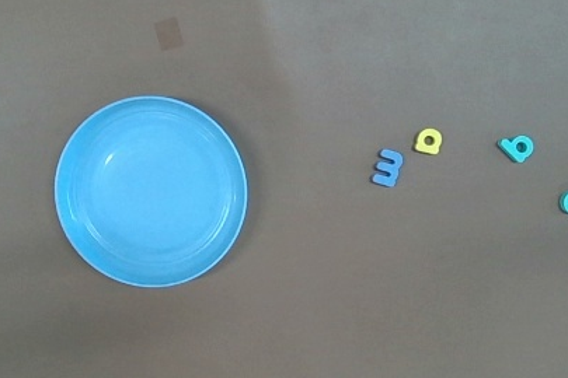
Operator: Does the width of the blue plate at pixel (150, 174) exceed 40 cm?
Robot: no
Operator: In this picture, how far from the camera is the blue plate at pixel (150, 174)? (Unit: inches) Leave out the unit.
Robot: 22.5
